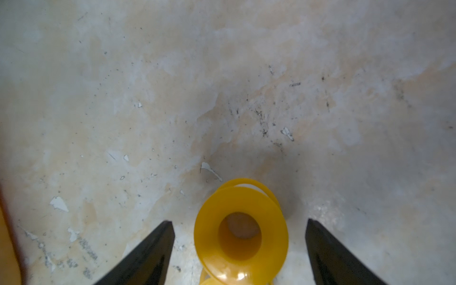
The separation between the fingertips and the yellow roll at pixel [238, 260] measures 0.7 inches.
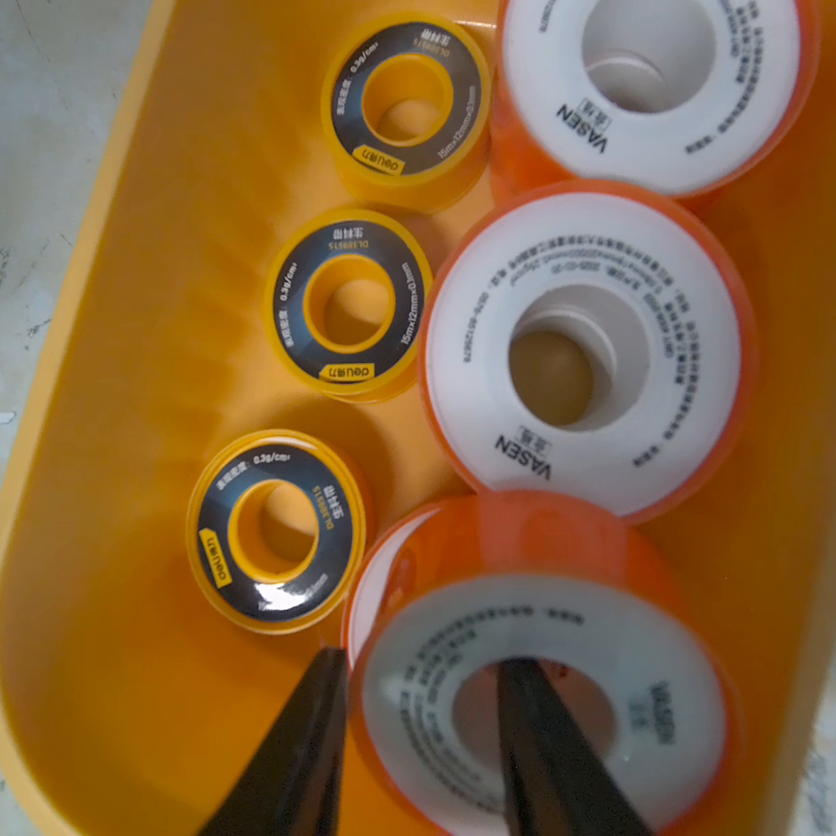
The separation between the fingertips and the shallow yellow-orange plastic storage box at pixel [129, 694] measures 2.9 inches.
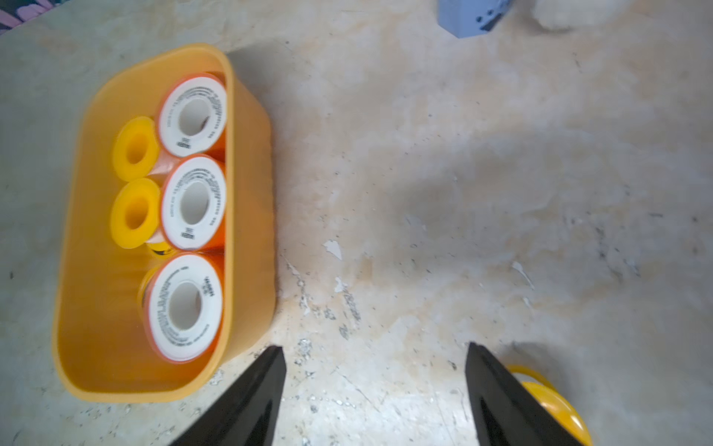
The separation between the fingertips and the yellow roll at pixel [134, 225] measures 9.4 inches.
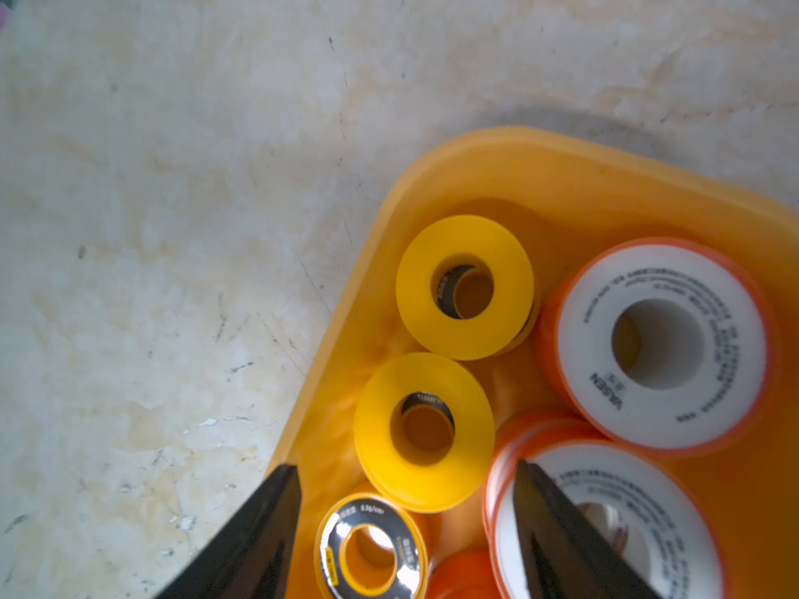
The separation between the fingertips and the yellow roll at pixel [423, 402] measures 1.9 inches.
